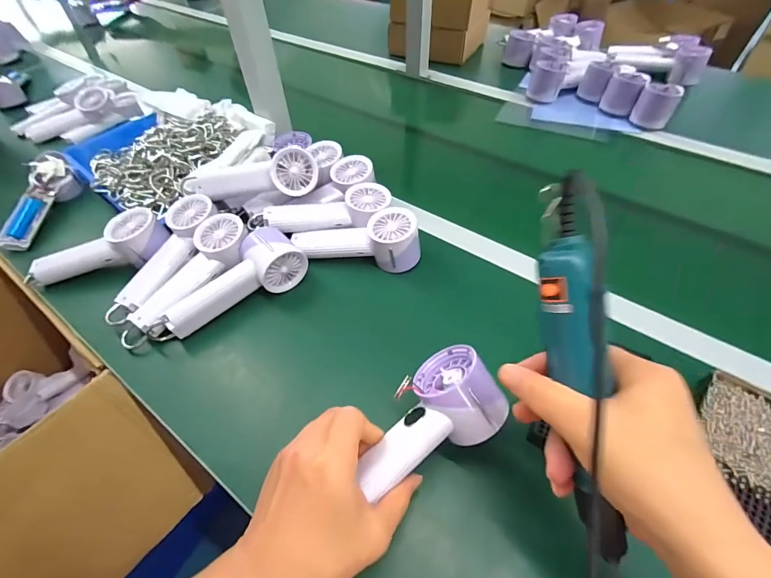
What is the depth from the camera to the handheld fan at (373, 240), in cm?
50.4
